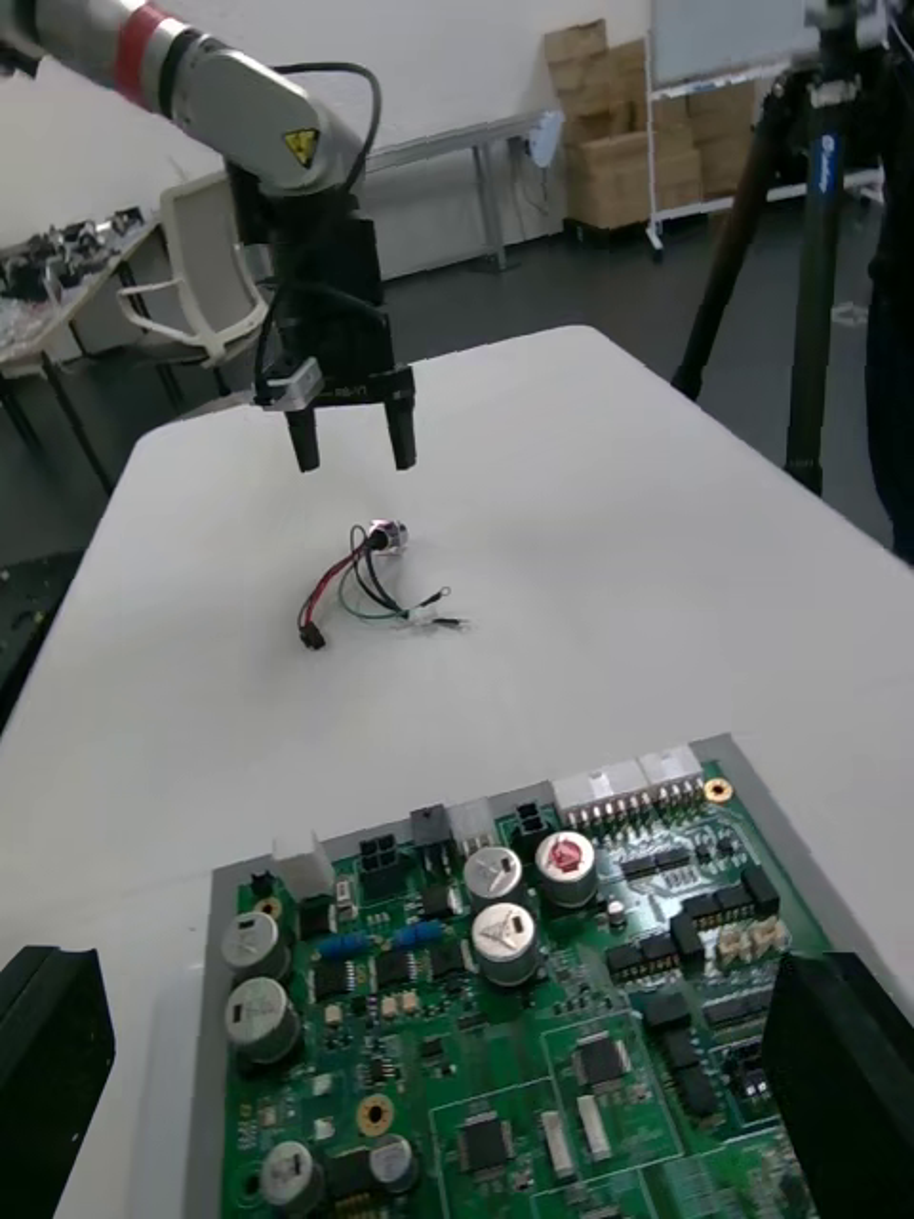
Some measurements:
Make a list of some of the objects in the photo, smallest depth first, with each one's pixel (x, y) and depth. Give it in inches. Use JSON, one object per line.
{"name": "green circuit board", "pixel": [417, 1084], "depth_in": 7.7}
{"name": "black tripod", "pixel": [829, 94], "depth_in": 33.1}
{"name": "white office chair", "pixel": [221, 303], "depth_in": 113.3}
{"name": "whiteboard", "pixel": [692, 39], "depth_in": 149.4}
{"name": "cardboard box", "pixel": [564, 44], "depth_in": 160.3}
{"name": "cardboard box", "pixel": [667, 113], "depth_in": 162.9}
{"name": "cardboard box", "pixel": [627, 58], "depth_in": 163.2}
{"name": "cardboard box", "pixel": [572, 75], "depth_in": 163.8}
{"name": "cardboard box", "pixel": [596, 157], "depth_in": 167.0}
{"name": "cardboard box", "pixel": [587, 101], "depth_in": 167.1}
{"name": "cardboard box", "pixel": [684, 168], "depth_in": 169.6}
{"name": "cardboard box", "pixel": [617, 120], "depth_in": 170.5}
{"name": "cardboard box", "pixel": [722, 160], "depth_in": 171.7}
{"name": "cardboard box", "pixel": [617, 197], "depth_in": 172.1}
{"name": "cardboard box", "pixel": [684, 195], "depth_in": 172.8}

